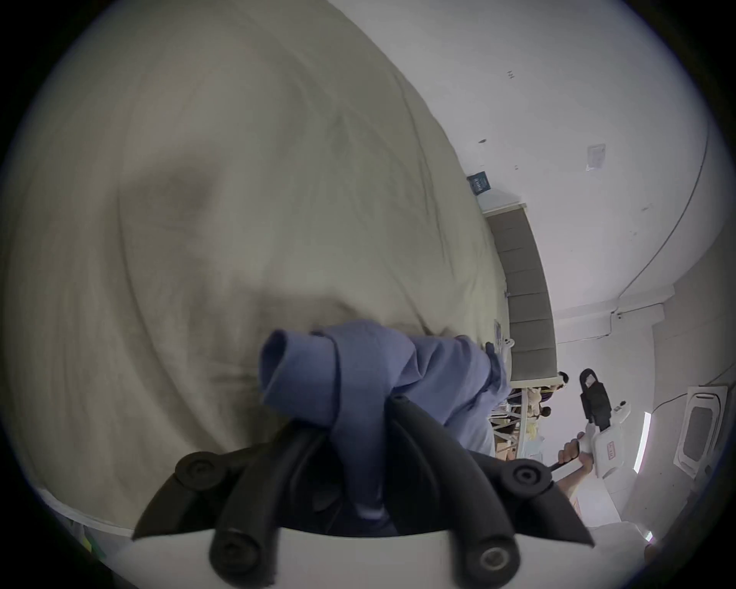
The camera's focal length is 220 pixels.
Please determine how far apart the spot at pixel column 475, row 250 and the spot at pixel column 524, row 287 are. I need it in m. Tell me briefly. approx 0.748 m
How long would a straight line from the spot at pixel column 526, row 141 to the spot at pixel column 524, row 224 be? I need it in m. Tell me briefly. About 0.554 m.
How far is it from the spot at pixel column 496, row 239 over to the spot at pixel column 553, row 328? I need it in m. Tell me briefly. roughly 0.677 m
